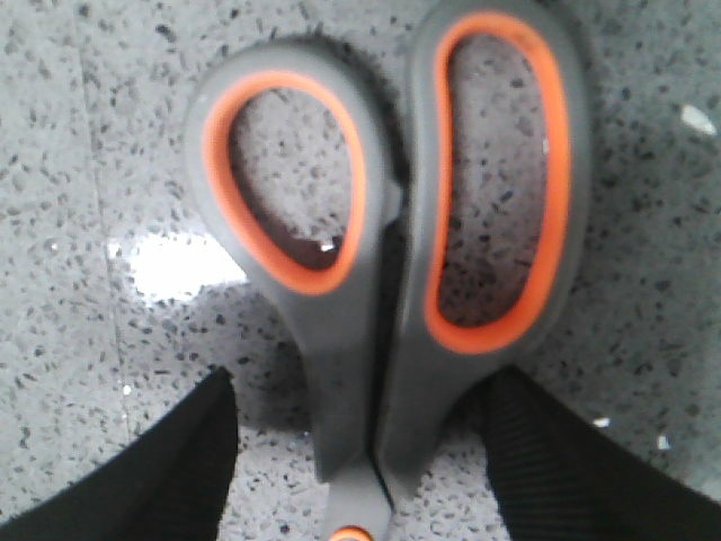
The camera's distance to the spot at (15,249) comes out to 12.7 centimeters.
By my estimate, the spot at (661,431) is 12.4 centimeters from the camera.
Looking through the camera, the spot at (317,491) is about 13.6 centimeters away.
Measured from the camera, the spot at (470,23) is 10.2 centimeters away.
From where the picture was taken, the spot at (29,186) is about 12.4 centimeters away.
